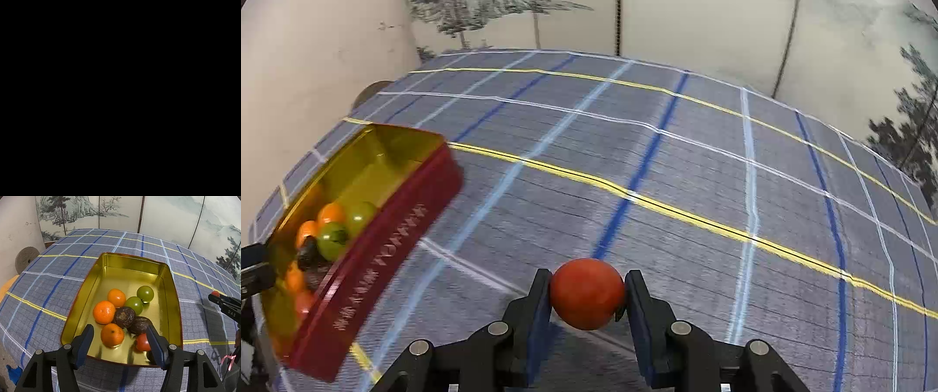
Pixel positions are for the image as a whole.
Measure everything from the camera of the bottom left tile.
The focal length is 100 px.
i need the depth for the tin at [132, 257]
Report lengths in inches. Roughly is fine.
10 in
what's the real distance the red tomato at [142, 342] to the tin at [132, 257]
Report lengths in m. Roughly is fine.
0.20 m
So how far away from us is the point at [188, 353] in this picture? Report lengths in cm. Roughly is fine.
6 cm
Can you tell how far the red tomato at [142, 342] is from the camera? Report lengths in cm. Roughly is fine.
14 cm
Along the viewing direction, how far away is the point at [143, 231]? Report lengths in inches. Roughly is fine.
30 in
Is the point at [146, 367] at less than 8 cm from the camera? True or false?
false
